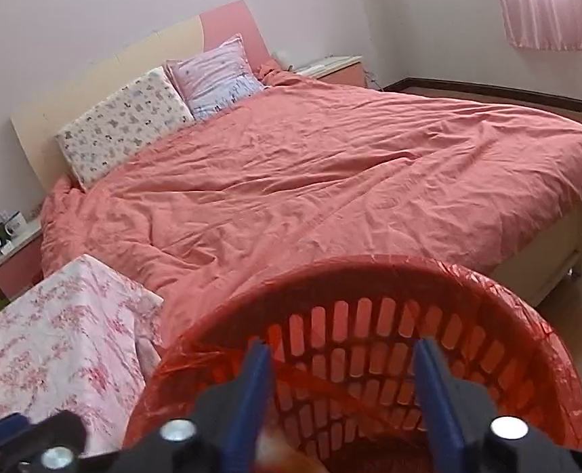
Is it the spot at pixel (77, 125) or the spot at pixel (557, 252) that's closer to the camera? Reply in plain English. The spot at pixel (557, 252) is nearer the lens.
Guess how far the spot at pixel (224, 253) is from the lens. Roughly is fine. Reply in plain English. Roughly 906 mm from the viewpoint.
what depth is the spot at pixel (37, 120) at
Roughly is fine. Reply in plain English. 1885 mm, roughly.
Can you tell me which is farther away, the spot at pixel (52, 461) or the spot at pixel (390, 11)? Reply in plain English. The spot at pixel (390, 11) is further.
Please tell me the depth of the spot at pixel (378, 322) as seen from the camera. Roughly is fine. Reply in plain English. Close to 323 mm.
